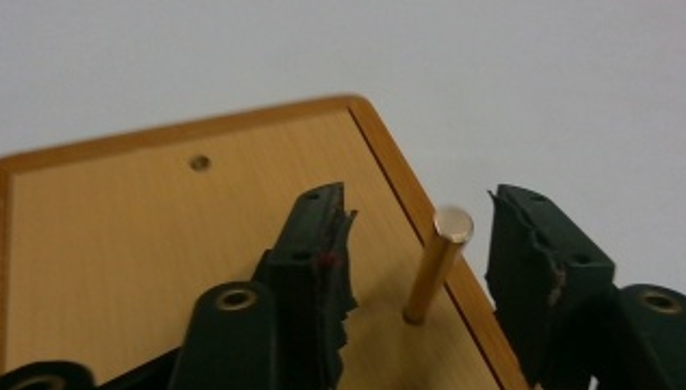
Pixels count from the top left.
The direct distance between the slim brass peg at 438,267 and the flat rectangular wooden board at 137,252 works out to 0.080 metres.
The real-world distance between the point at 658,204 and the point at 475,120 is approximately 0.080 metres.
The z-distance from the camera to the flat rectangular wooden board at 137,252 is 0.127 metres.
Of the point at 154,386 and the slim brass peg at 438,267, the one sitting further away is the slim brass peg at 438,267.
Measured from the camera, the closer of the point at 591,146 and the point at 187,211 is the point at 187,211.
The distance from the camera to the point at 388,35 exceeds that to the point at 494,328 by 0.119 metres.
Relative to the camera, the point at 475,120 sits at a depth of 0.200 metres.
